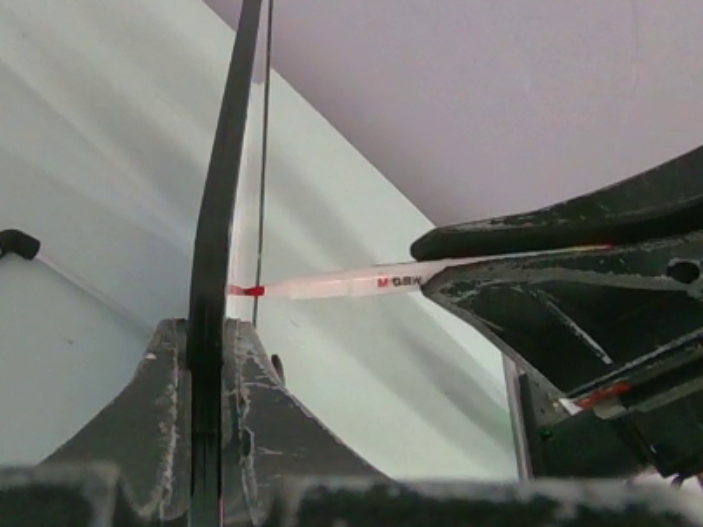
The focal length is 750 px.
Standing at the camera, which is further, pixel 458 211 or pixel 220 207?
pixel 458 211

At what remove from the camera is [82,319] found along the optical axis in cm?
34.3

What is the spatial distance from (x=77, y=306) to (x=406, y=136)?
0.56 meters

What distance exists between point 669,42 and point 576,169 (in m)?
0.15

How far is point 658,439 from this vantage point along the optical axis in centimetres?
58.9

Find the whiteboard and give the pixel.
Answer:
(234, 136)

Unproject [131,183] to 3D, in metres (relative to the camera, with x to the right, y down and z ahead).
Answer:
(-0.136, -0.049, 0.445)

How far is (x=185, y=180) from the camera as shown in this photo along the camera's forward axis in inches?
19.59

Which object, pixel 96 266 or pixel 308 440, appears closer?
pixel 308 440

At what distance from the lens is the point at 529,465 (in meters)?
0.63

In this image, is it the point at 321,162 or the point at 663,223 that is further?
the point at 321,162

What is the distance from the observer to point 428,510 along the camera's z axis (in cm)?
3.5

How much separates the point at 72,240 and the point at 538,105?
589mm

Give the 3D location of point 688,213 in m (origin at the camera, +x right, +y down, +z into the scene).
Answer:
(0.111, -0.017, 0.273)

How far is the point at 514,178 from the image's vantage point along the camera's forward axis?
871 mm

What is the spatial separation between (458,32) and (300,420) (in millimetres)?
754

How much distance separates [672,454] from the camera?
0.59m

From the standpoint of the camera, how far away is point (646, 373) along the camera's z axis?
28.3cm
